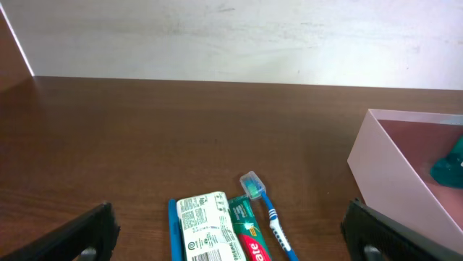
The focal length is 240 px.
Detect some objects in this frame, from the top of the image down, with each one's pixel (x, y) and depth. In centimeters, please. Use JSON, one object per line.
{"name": "pink box", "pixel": [393, 154], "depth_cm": 25.0}
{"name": "blue toothbrush", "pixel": [254, 188], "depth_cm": 29.9}
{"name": "white labeled packet", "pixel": [206, 225], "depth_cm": 23.4}
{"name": "green red toothpaste tube", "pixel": [245, 225], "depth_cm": 25.2}
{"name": "blue plastic stick", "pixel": [176, 237], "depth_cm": 23.9}

